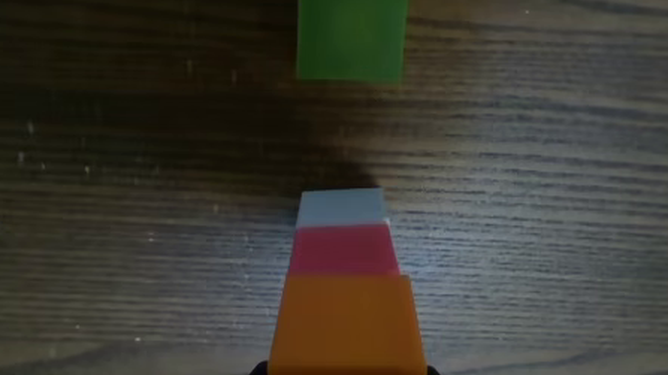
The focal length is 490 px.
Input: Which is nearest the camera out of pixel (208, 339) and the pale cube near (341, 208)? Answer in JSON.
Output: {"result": "pale cube near (341, 208)"}
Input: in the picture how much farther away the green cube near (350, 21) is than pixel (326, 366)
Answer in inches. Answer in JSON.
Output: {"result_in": 1.5}
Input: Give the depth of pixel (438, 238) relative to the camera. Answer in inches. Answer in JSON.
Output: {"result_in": 6.4}
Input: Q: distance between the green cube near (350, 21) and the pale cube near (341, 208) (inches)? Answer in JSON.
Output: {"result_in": 2.0}
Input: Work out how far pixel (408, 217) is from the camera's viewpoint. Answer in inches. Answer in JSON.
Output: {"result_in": 6.3}
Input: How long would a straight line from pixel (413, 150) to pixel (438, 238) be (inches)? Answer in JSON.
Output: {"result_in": 1.3}
